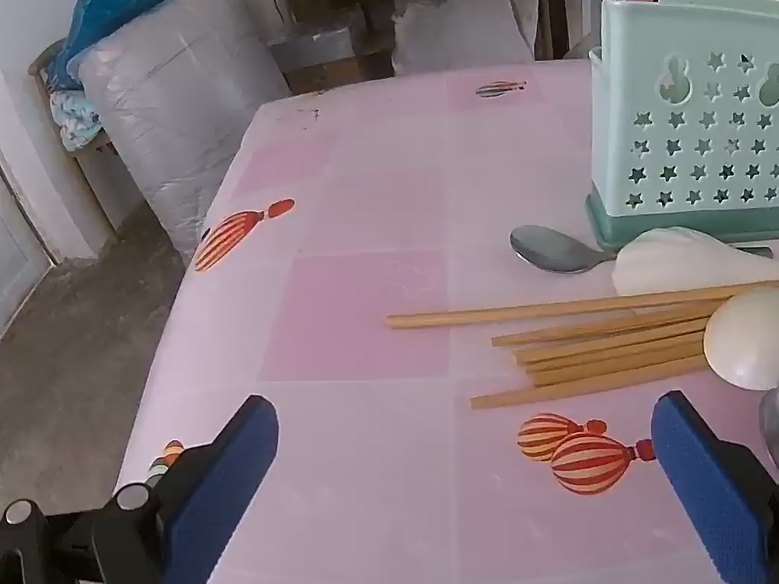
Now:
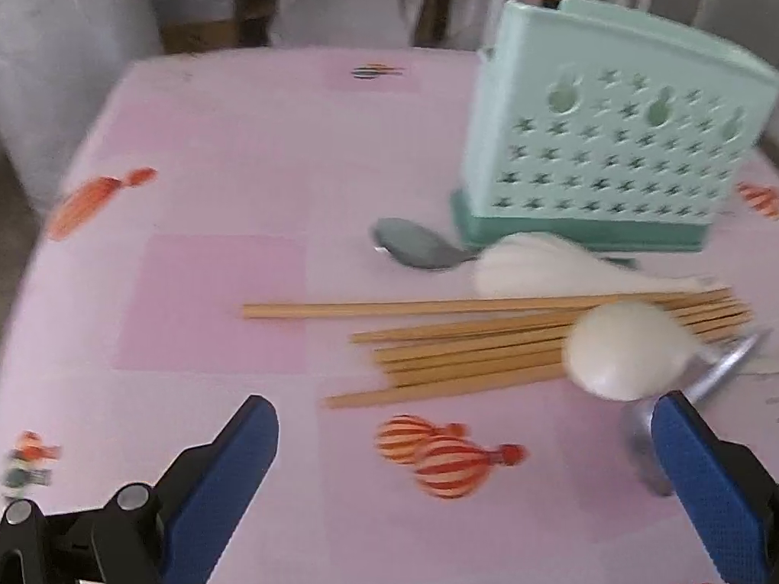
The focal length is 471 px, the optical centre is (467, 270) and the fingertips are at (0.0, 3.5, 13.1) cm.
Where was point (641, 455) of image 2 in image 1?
out of view
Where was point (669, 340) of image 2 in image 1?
out of view
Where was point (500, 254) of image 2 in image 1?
[636, 251]
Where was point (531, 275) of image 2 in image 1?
[668, 269]
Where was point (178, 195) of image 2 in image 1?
[316, 221]
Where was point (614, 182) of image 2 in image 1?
[739, 168]
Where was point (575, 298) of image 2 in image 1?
[713, 290]
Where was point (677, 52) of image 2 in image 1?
[777, 25]
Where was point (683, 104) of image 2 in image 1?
out of view
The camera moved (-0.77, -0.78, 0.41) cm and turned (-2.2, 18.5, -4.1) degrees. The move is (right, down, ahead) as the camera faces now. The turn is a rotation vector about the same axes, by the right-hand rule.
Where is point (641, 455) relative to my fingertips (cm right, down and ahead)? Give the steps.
In image 1: out of view, so can't triangulate
Depth ~ 19.9 cm
Right of the camera ~ 8.2 cm
Down from the camera ~ 8.8 cm
From the fingertips = (right, down, depth) - fingertips = (8.2, 8.8, 19.9) - (0.0, 3.5, 13.1) = (8.2, 5.3, 6.8) cm
Is that point where the fingertips would close? no
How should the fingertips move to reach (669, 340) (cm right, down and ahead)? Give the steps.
In image 1: out of view, so can't triangulate
Depth ~ 21.3 cm
Right of the camera ~ 9.9 cm
Down from the camera ~ 3.5 cm
From the fingertips = (right, down, depth) - fingertips = (9.9, 3.5, 21.3) - (0.0, 3.5, 13.1) = (9.9, 0.0, 8.2) cm
Is that point where the fingertips would close? no
